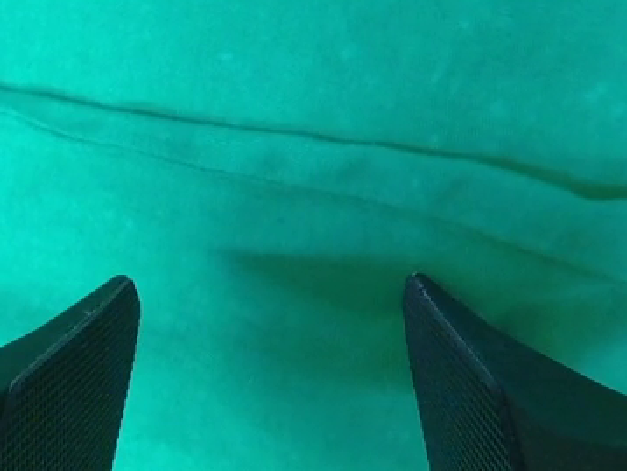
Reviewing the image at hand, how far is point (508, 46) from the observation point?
0.127 metres

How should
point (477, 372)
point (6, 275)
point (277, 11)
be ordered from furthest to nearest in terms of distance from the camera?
point (6, 275) → point (277, 11) → point (477, 372)

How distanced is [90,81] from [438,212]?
91 mm

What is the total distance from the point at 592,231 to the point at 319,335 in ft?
0.215

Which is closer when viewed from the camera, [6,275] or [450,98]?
[450,98]

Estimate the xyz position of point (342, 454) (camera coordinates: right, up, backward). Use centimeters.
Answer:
(0.7, -5.4, -17.3)

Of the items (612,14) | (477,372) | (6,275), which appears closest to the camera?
(477,372)

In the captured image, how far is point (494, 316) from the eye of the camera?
14.4 centimetres

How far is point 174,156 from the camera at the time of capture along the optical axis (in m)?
0.165

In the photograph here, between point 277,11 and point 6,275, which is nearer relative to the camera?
point 277,11

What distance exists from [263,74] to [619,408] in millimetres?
99

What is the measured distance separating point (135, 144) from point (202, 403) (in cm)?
7.1

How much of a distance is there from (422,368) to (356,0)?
7.4 cm

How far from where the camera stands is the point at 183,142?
16.3cm

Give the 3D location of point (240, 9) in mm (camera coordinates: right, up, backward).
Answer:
(-16, 49, -146)

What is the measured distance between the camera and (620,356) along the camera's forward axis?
138 millimetres

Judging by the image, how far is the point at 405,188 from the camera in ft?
0.474

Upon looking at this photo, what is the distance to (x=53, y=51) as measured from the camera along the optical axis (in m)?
0.169

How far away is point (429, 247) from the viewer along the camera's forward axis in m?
0.146

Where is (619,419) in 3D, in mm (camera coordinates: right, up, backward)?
(33, -20, -75)

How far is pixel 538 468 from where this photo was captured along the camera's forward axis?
0.073 m

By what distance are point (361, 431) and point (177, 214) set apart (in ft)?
0.227

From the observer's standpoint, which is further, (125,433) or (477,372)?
(125,433)
